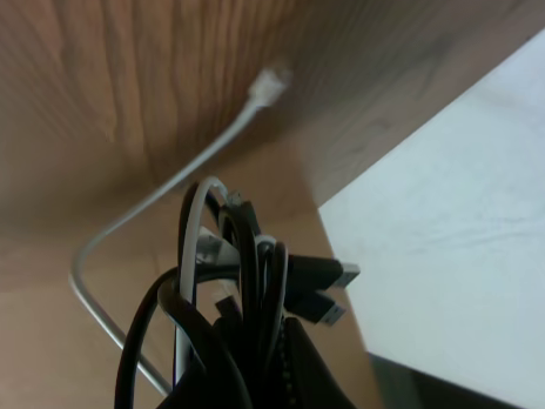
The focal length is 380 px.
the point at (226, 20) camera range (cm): 18.4
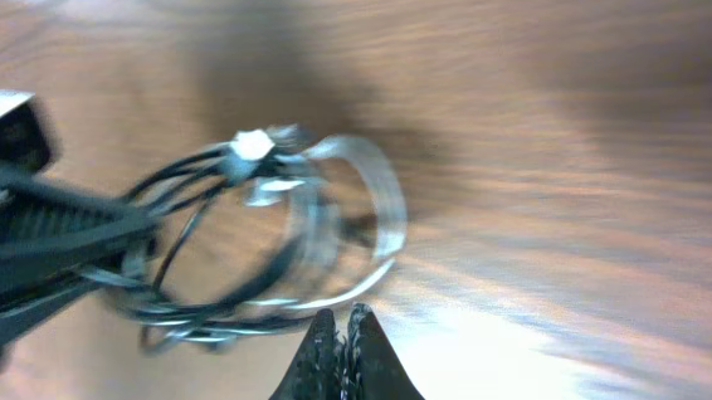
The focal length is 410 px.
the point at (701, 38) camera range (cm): 17.3
